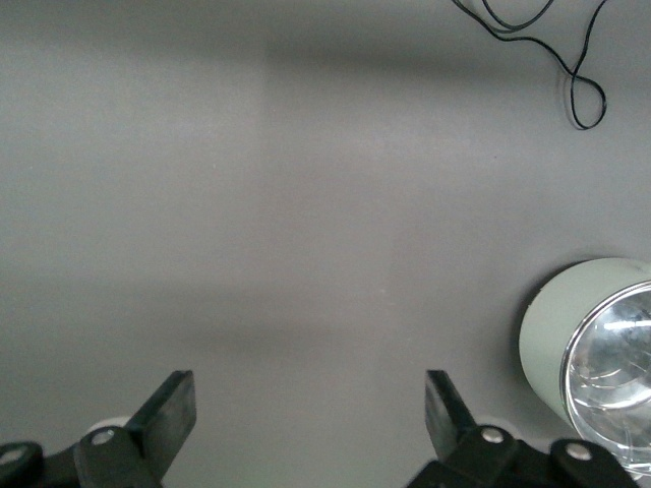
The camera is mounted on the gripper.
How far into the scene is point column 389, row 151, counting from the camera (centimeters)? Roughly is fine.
~56 cm.
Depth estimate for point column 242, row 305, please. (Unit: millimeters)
~595 mm.
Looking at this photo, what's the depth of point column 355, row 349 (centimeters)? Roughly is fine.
~60 cm.
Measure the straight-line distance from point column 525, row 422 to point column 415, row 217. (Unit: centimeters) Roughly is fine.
~37 cm.
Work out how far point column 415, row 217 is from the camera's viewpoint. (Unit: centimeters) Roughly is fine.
~57 cm.
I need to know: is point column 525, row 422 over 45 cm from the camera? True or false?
True.
